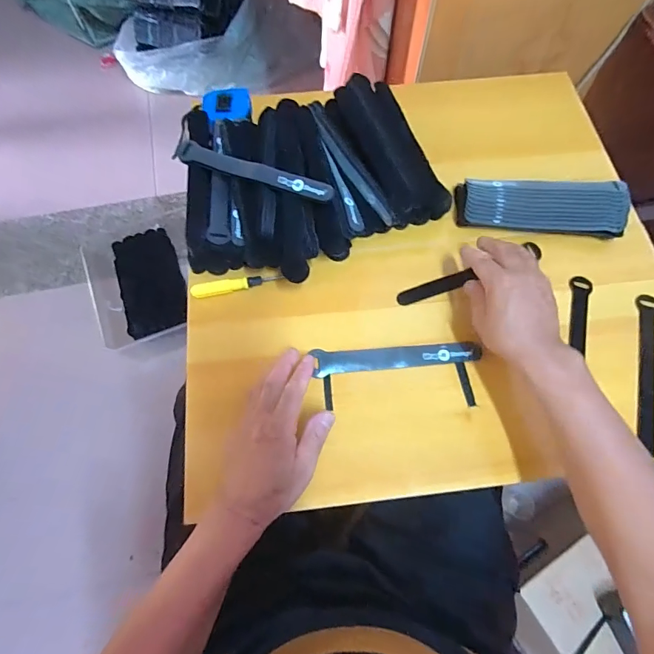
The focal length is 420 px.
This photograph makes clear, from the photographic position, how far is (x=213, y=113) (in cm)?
56.9

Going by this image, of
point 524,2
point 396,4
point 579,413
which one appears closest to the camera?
point 579,413

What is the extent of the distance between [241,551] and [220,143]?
0.467 m

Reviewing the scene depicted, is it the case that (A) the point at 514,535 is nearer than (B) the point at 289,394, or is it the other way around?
(B) the point at 289,394

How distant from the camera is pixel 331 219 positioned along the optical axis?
497 millimetres

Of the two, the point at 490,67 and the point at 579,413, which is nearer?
the point at 579,413

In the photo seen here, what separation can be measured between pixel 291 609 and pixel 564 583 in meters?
0.445

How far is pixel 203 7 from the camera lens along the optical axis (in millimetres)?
1184

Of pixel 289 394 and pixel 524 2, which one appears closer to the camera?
pixel 289 394

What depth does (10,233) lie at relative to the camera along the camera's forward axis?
1.136 m

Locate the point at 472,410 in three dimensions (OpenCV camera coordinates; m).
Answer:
(0.158, 0.091, 0.452)

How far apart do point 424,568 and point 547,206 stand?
458 mm

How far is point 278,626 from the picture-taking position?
44.5 centimetres

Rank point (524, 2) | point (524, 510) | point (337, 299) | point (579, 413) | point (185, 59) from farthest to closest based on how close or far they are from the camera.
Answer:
point (185, 59)
point (524, 510)
point (524, 2)
point (337, 299)
point (579, 413)

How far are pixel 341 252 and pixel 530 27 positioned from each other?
21.75 inches

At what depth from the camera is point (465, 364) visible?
0.482 metres

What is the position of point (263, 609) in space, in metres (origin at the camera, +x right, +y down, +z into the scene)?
(-0.070, 0.307, 0.453)

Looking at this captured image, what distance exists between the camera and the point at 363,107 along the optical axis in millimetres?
537

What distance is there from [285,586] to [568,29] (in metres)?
0.946

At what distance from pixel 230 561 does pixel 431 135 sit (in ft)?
2.073

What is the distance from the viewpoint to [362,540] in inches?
18.91

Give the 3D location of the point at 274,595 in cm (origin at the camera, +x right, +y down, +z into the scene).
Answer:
(-5.8, 29.7, 46.0)

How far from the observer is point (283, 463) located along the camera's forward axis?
1.244ft
